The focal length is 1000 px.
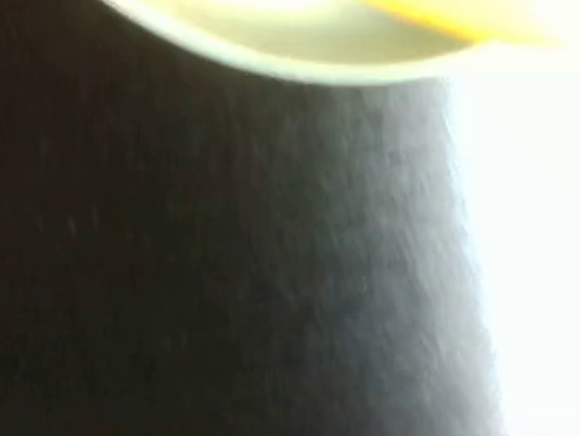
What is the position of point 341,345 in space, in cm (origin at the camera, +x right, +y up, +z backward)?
(1.3, -3.3, -25.9)

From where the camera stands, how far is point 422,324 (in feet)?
0.862

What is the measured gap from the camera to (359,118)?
0.244 meters

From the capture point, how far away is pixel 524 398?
0.276 m

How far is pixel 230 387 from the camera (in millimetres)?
255

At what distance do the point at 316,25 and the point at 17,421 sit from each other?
0.388 ft

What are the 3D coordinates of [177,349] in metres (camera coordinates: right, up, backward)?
(-0.028, -0.032, -0.249)

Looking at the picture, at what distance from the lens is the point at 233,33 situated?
215 mm

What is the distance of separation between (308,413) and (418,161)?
7.2 centimetres

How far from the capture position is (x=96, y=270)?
0.786ft

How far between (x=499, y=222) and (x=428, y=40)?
0.061m

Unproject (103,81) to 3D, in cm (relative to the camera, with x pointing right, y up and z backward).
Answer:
(-4.2, 3.1, -22.9)

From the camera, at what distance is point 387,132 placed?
0.247 metres

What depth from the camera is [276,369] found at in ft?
0.842

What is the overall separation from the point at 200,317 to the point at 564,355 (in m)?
0.102

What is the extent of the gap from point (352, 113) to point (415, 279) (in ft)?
0.157

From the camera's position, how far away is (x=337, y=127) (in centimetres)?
24.4

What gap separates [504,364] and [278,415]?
0.208 feet
